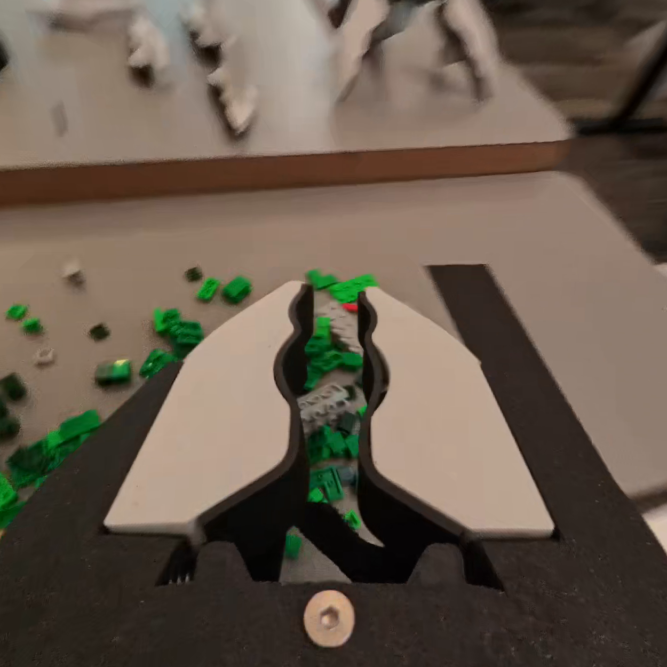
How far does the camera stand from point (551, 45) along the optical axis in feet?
7.561

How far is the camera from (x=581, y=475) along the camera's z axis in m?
0.071

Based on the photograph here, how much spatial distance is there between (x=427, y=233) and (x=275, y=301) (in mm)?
242

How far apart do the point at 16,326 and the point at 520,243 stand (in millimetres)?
348

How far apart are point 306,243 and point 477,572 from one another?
0.270 meters

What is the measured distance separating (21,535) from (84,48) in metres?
0.456

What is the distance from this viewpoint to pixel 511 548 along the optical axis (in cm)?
6.1

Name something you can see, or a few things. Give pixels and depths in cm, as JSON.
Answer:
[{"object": "worktop", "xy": [542, 308], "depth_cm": 30.0}]

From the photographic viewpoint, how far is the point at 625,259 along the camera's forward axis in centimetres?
33.9

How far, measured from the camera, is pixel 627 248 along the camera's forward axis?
349 millimetres

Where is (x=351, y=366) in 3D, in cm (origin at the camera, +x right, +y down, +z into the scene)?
(1.1, 1.9, 24.8)

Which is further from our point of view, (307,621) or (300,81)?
(300,81)

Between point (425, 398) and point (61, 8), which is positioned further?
point (61, 8)

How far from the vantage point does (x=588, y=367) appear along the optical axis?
0.275m

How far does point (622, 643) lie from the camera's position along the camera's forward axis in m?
0.052

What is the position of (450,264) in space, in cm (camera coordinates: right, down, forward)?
(8.7, -5.1, 31.4)

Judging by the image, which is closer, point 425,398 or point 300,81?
point 425,398

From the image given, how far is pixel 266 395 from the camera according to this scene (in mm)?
86
